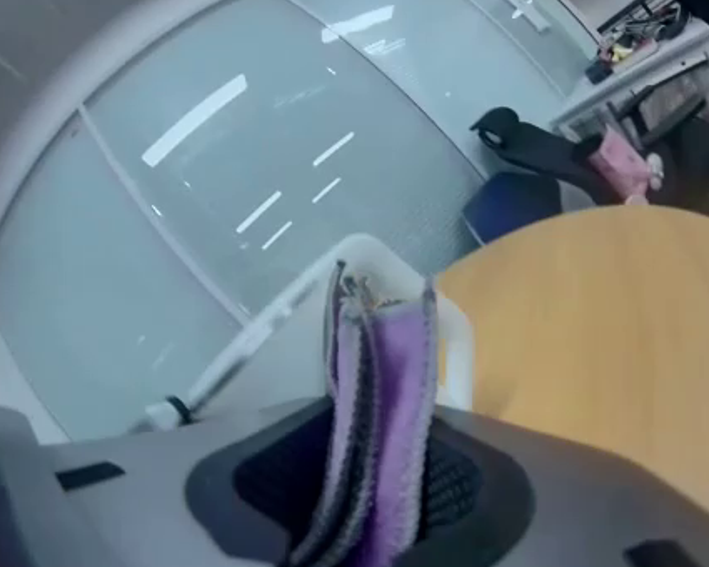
Along the viewing direction, how far away is point (364, 474)? -> About 8.0 centimeters.
Does the kettle near (457, 332) appear closer to the camera than point (314, 170) in this picture? Answer yes or no. -> Yes.
Along the viewing direction, how far away is point (319, 244)? -> Its depth is about 85.4 centimeters.
In terms of depth, which comes first from the camera: point (276, 321) or point (251, 180)? -> Going with point (276, 321).
Along the viewing direction, how far away is point (364, 145)? -> Looks like 87.8 centimeters.
Give me the range from the camera to point (299, 199). -> It's about 84.2 centimeters away.
